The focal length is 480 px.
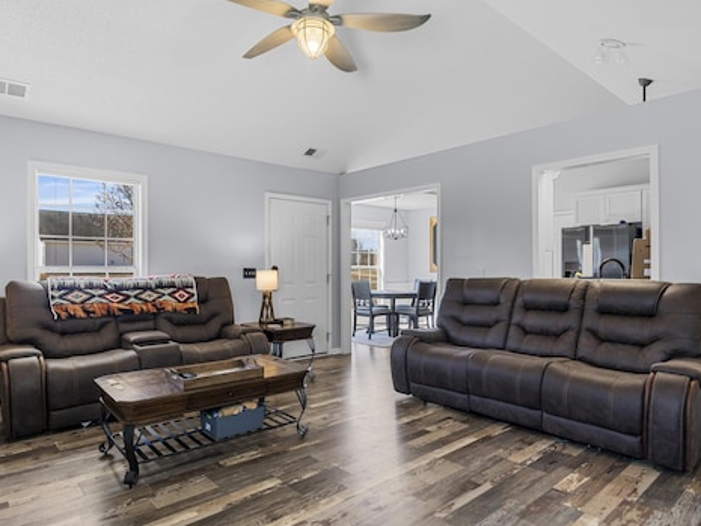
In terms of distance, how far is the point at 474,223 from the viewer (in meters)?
4.99

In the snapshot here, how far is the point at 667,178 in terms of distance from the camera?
3575 mm

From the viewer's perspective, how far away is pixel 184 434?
10.8 ft

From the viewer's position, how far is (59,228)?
4.58 metres

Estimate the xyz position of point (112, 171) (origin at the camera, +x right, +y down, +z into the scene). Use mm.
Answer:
(-2333, -899, 4779)

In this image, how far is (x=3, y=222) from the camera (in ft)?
13.8

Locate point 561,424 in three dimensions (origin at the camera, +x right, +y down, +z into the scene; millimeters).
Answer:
(1394, 1065, 3137)

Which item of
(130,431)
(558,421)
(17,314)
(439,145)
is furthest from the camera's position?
(439,145)

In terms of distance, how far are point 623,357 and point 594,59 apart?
2212mm

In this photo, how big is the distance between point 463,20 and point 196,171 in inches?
123

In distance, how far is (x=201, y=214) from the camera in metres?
5.34

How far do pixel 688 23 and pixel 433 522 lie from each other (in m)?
3.21

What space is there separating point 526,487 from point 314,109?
3.90m

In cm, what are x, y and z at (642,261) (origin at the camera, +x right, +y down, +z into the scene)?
(256, -1, 417)

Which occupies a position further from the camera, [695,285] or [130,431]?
[695,285]

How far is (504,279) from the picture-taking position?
4.31 meters

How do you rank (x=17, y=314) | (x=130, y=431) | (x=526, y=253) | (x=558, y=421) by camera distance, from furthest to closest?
(x=526, y=253) → (x=17, y=314) → (x=558, y=421) → (x=130, y=431)

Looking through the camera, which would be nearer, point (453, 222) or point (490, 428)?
point (490, 428)

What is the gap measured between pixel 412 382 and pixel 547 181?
91.5 inches

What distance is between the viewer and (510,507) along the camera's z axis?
2319mm

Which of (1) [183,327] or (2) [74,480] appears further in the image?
(1) [183,327]

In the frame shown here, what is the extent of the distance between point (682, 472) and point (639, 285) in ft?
4.26

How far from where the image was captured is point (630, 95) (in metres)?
4.19
